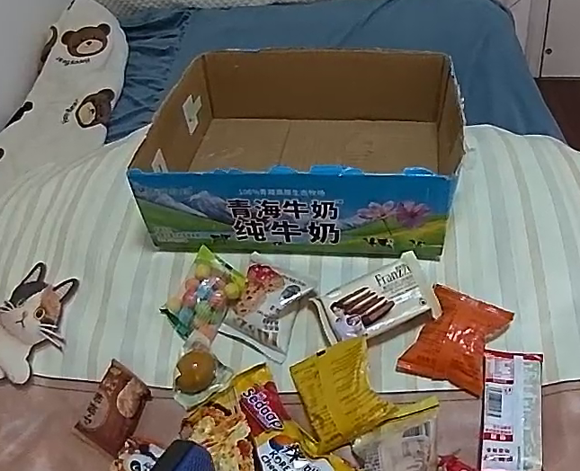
From where the camera sits, does the spot at x=75, y=47 lie nearer than the spot at x=416, y=400? Format: JSON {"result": false}
From where the camera sits, does the spot at x=343, y=4 lie nearer than the spot at x=567, y=302? Format: JSON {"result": false}
From where the camera sits, does the spot at x=92, y=295 lie nearer than the spot at x=321, y=399? Format: JSON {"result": false}
What's the z-distance of the spot at x=23, y=231 from the camera in millimetres? Format: JSON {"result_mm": 705}
